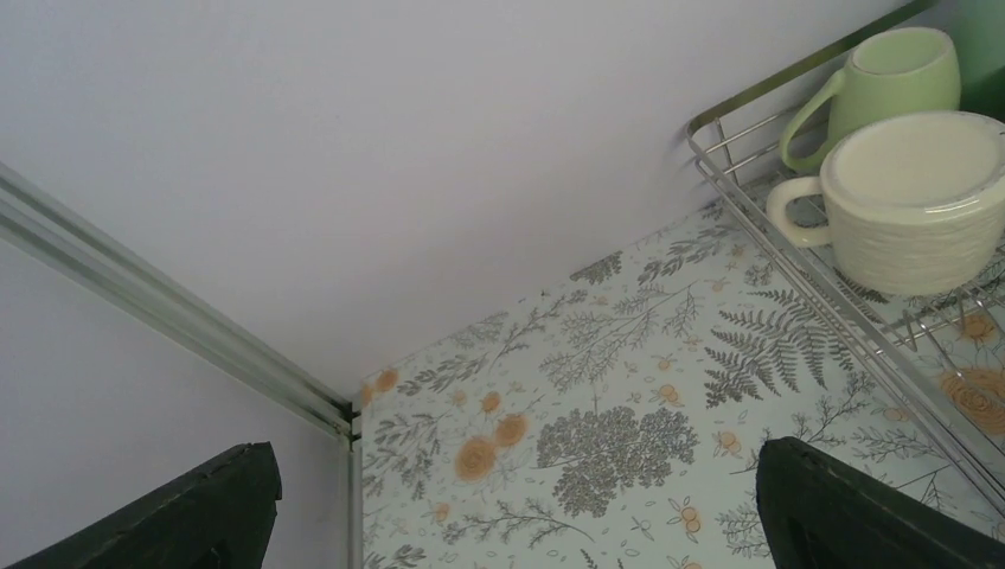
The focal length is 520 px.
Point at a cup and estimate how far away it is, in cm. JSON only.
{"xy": [909, 183], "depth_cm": 31.1}
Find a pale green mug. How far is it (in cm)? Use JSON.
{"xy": [895, 80], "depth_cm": 34.9}
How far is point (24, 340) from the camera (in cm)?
33.3
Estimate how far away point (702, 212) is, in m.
0.52
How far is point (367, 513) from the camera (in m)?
0.47
